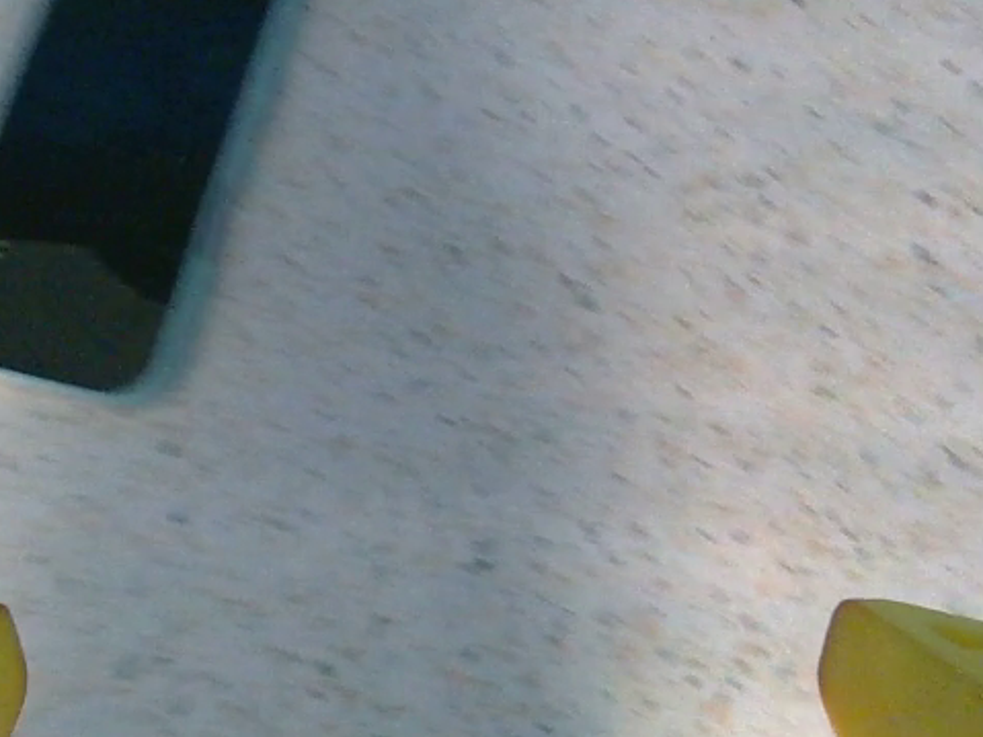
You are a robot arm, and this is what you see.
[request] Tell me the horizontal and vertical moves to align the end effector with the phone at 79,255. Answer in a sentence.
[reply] Aiming the tool tip at the phone at 79,255 without moving forward requires 0.088 m to the left and 0.000 m up.
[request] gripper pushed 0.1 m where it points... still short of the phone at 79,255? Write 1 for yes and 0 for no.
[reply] 1
